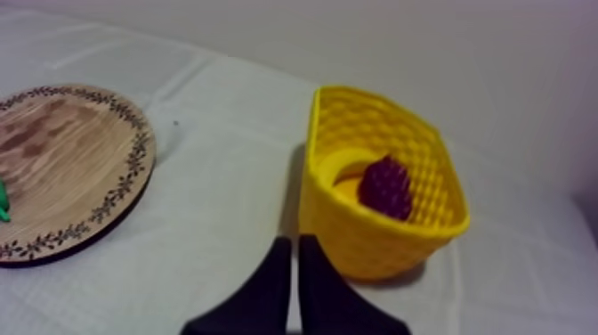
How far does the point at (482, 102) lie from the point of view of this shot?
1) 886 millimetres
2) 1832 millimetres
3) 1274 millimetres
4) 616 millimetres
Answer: 4) 616 millimetres
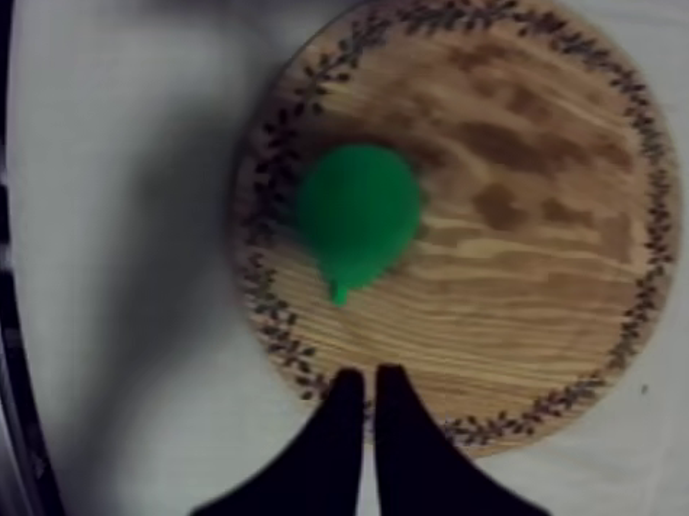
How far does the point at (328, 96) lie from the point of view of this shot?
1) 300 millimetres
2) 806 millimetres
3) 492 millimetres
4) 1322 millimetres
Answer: 1) 300 millimetres
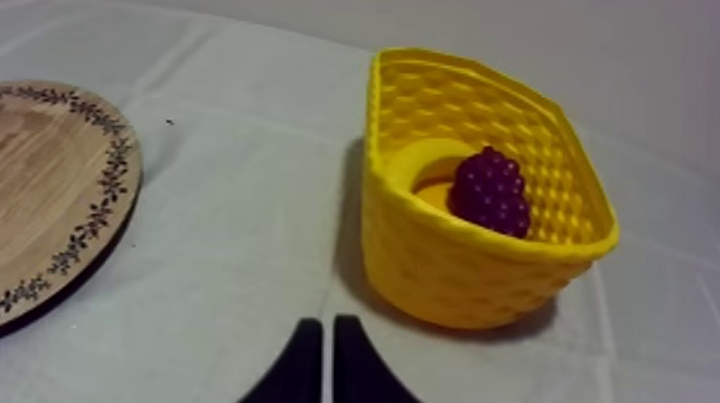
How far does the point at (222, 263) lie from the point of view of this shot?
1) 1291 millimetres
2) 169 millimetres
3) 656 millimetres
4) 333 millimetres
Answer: 4) 333 millimetres
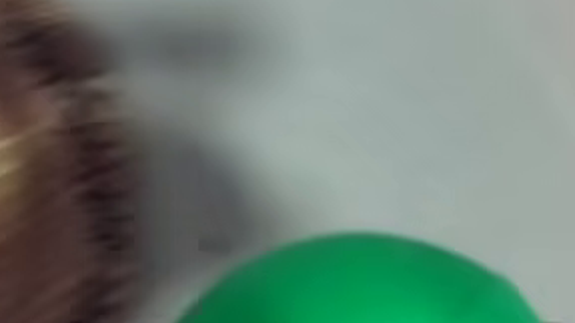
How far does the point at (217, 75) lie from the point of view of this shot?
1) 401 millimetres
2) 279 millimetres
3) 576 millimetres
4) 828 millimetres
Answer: 1) 401 millimetres
